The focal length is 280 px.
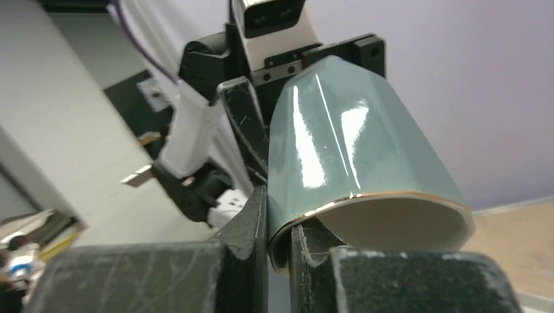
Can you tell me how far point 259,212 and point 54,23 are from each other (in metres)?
3.713

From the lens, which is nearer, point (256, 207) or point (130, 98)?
point (256, 207)

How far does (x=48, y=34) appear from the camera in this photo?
2.653 m

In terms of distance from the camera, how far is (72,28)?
288.9 centimetres

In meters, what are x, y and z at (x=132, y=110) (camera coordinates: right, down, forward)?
(-0.600, -0.200, 1.132)

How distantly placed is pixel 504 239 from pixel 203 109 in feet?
1.781

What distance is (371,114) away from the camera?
0.386ft

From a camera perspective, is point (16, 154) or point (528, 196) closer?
point (528, 196)

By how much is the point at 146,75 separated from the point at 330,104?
1179 millimetres

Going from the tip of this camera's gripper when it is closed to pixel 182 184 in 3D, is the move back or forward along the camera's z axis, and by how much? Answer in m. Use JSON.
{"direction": "forward", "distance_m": 0.318}

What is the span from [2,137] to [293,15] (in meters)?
3.127

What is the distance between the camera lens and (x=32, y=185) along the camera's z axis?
2.472m

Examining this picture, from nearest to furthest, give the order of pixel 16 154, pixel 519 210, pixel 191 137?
pixel 191 137, pixel 519 210, pixel 16 154

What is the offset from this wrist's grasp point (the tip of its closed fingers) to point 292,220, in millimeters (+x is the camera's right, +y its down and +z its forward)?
(5, -6, -52)

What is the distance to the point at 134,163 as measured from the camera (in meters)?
2.974

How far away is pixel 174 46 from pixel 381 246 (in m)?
0.748

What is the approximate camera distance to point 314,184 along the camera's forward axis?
3.92 inches

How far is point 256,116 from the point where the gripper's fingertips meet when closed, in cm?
8.6

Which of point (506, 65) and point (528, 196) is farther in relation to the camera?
point (528, 196)

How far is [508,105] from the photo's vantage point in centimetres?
52.2

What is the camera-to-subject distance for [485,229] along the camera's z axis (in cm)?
52.5

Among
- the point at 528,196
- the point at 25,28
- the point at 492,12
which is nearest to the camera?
the point at 492,12

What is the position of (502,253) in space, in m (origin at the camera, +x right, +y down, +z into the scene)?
(0.366, 0.155, 0.467)

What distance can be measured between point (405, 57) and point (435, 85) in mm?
79

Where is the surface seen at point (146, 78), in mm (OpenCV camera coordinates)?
(-538, -325, 1118)

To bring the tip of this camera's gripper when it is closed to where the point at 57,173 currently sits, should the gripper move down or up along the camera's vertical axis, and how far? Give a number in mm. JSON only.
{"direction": "down", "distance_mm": 92}

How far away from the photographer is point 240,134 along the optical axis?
20.8 cm
